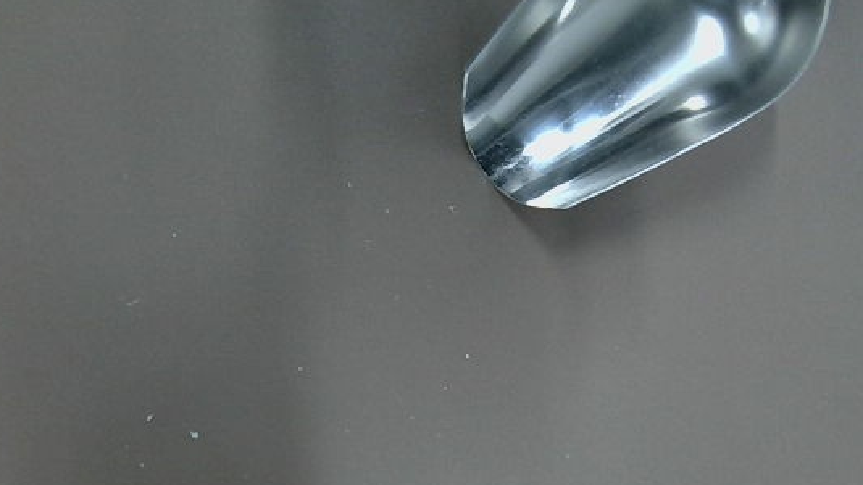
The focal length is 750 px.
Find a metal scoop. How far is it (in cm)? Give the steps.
Pixel: (618, 68)
Edge pixels: (463, 88), (787, 88)
Apparent size = 787 - 463 = 324 px
Actual size ≈ 12.6 cm
Depth = focal length · actual size / apparent size = 750 · 12.6 / 324 = 29.2 cm
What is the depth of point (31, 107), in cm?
30.3
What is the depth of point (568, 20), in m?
0.293
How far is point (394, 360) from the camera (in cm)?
31.8
